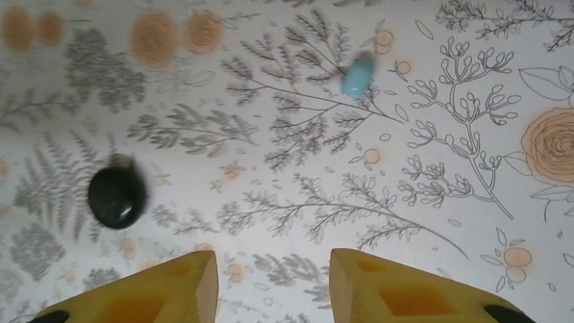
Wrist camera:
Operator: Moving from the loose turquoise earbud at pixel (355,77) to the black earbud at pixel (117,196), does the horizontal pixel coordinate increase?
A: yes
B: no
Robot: B
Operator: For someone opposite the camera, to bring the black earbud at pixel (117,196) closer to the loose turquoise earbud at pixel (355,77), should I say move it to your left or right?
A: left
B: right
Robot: A
